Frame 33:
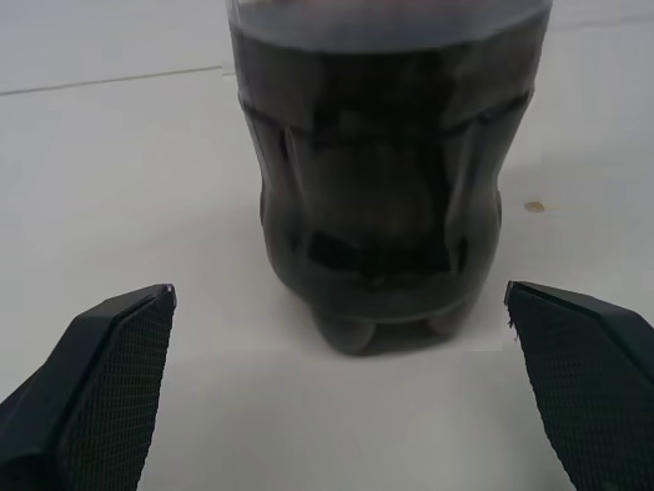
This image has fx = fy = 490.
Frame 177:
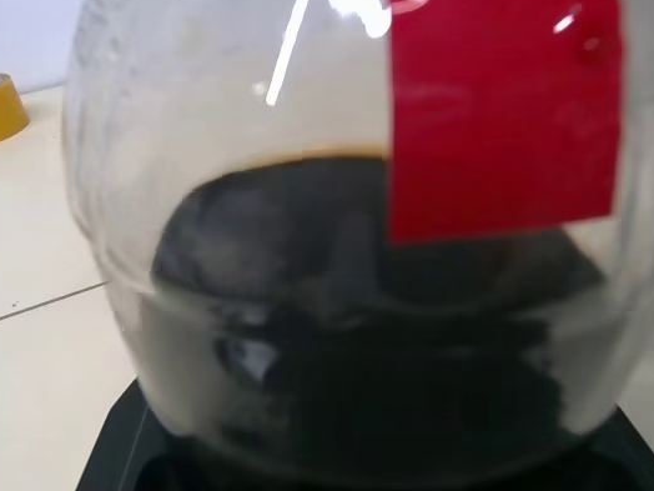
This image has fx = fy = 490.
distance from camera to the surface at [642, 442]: 7 centimeters
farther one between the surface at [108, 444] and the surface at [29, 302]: The surface at [29, 302]
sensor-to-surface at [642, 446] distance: 7 centimeters
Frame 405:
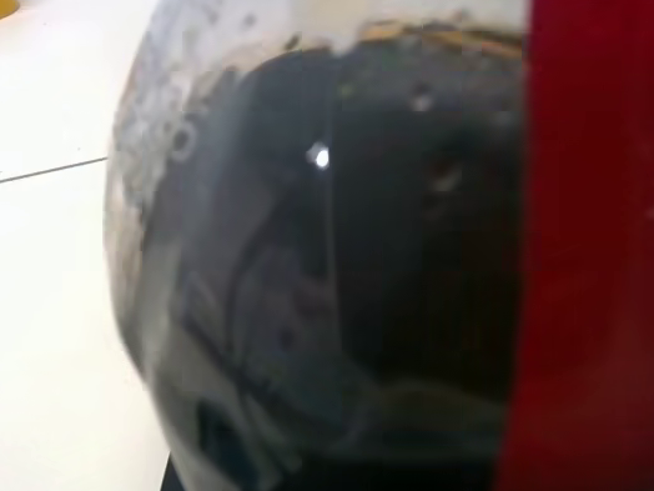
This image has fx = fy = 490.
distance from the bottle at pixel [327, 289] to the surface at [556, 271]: 6 centimeters
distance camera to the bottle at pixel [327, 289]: 8 centimeters
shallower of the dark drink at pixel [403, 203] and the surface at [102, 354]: The dark drink at pixel [403, 203]
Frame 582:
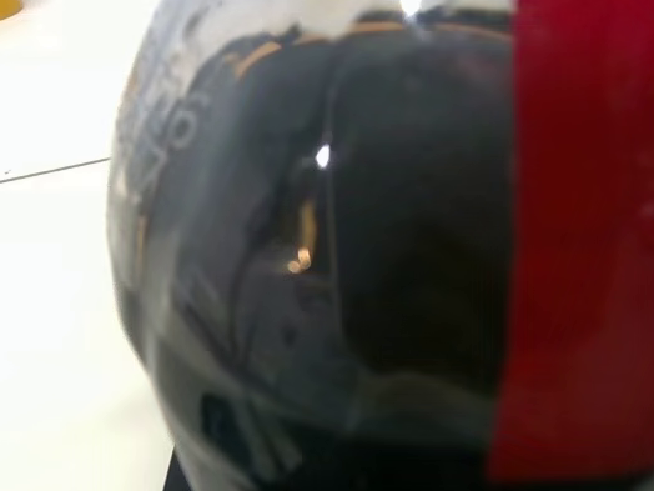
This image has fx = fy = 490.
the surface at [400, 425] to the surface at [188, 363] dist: 4 centimeters
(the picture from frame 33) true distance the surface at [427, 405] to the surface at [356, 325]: 3 centimeters
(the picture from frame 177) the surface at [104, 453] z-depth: 6 centimeters
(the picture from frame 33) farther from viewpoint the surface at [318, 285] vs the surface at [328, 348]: The surface at [328, 348]
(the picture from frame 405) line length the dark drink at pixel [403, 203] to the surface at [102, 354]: 13 centimeters
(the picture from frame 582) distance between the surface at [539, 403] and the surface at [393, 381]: 3 centimeters
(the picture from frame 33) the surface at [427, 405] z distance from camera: 13 centimeters
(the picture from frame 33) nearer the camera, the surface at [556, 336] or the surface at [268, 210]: The surface at [556, 336]
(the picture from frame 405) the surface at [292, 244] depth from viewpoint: 8 centimeters
